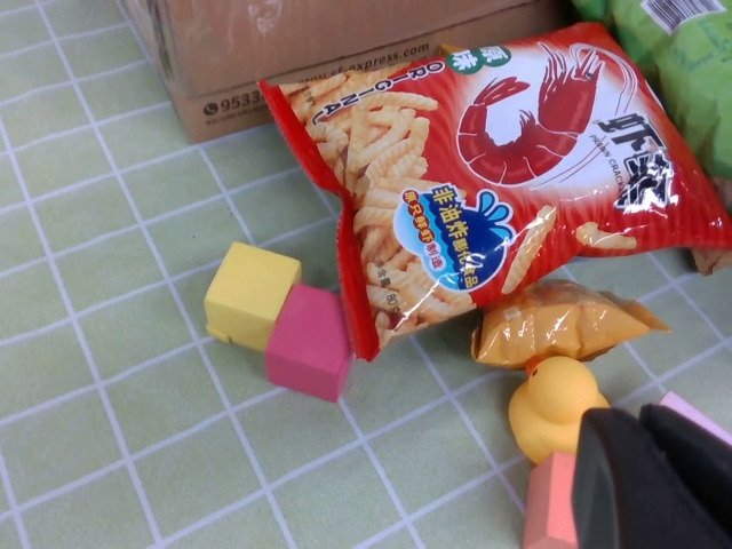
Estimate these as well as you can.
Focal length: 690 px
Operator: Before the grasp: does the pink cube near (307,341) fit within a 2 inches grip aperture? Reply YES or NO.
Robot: YES
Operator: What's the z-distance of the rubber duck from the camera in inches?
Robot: Estimated at 12 inches.
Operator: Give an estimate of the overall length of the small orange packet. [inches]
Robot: It's about 3 inches long.
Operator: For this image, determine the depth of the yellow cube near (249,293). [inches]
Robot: It's 13 inches away.
